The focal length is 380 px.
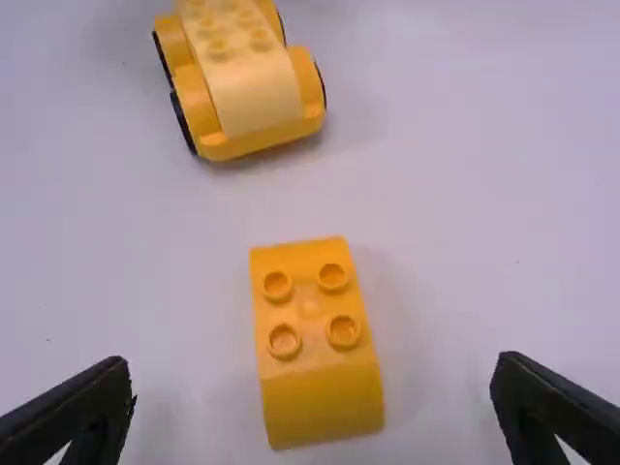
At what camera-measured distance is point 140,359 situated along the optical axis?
123 mm

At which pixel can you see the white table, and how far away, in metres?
(466,195), 0.158 metres

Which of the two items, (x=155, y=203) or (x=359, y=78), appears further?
(x=359, y=78)

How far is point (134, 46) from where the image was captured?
21.9 centimetres

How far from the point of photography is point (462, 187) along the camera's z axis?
16.0 centimetres

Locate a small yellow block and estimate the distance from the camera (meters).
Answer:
(311,339), 0.103 meters

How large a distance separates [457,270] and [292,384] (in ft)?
0.248

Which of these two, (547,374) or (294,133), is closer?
(547,374)

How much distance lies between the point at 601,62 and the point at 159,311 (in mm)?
255

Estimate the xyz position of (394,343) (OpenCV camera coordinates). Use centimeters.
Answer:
(2.8, 3.5, 12.5)

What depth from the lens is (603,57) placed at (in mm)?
209

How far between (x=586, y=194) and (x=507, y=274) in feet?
0.188

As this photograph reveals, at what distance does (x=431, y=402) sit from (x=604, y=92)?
0.608ft

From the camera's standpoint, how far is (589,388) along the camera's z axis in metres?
0.117

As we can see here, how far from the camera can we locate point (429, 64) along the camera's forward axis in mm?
206

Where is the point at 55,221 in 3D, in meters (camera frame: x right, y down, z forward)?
(-0.104, -0.006, 0.153)

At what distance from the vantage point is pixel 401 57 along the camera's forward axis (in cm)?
21.0

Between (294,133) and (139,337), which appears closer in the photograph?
(139,337)

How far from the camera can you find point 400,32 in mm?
223
